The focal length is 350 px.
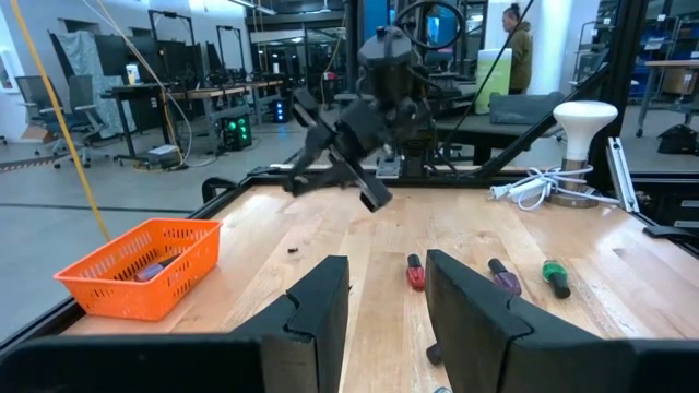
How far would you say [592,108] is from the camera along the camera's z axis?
1.939ft

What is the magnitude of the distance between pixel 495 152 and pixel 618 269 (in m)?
0.640

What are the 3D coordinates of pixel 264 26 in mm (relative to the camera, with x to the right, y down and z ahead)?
(-1093, -2163, 4387)

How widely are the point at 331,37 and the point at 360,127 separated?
436.2cm

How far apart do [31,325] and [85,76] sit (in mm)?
4393

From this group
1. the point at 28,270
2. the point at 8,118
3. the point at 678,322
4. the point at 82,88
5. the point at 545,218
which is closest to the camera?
the point at 678,322

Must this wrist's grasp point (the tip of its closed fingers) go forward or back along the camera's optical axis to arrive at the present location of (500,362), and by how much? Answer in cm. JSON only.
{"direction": "back", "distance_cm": 4.7}

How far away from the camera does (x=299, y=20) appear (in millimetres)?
4294

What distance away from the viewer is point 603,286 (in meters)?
0.406

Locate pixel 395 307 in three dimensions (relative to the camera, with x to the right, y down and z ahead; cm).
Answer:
(4.7, 11.7, 38.5)

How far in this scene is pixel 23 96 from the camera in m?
3.956

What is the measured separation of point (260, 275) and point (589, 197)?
22.37 inches

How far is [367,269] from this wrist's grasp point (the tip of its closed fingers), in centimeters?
35.6

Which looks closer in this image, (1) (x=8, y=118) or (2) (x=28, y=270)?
(2) (x=28, y=270)

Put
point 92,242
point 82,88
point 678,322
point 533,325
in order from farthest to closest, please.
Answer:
point 82,88 → point 92,242 → point 678,322 → point 533,325

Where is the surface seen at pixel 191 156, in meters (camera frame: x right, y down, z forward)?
(-1.755, -0.473, 3.846)

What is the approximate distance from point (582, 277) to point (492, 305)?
1.443ft

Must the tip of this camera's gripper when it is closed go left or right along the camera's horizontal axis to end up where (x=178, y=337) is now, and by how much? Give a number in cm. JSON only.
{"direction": "left", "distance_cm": 2.8}

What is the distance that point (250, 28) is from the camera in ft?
14.515

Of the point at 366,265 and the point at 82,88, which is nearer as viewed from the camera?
the point at 366,265

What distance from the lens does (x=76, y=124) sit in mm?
3878

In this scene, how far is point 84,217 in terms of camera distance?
259.0 cm

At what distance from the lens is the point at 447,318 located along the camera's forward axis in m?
0.087

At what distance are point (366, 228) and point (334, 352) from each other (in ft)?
1.628

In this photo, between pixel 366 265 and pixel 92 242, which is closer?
pixel 366 265

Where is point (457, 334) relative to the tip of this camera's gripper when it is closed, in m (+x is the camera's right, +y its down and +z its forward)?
(0.014, 0.012, -0.028)

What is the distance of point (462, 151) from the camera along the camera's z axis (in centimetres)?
114.8
